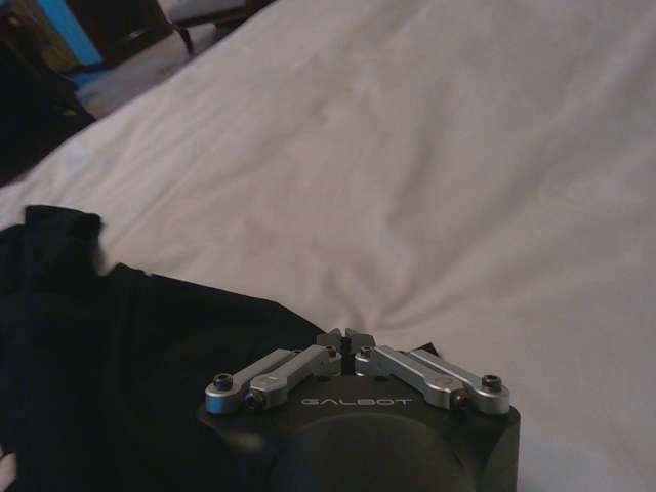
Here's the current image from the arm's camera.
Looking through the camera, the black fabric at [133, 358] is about 9.9 inches away.
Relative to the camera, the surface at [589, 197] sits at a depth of 9.8 inches.
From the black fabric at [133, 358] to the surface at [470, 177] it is 10.3 inches.
